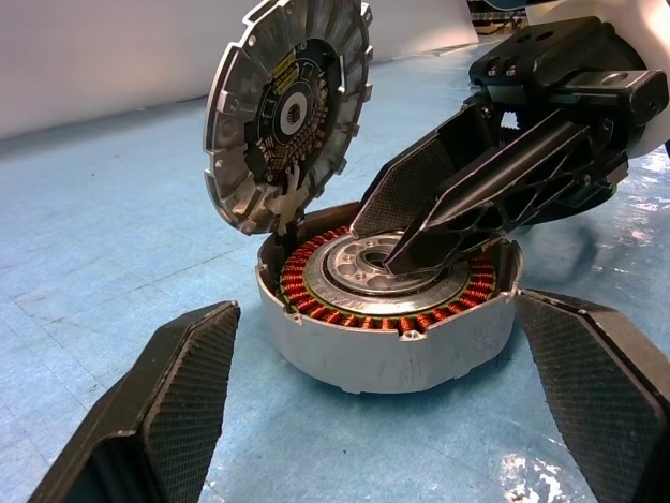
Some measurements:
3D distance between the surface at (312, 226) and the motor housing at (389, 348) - 0.080 m
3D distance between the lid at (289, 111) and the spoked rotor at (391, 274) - 0.066 m
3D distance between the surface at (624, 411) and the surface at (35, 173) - 0.427 m
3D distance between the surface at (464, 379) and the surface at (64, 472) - 0.115 m
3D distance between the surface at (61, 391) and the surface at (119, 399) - 0.102 m
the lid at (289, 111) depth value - 0.145 m
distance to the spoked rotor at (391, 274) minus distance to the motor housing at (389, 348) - 0.030 m
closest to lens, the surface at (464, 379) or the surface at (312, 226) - The surface at (464, 379)
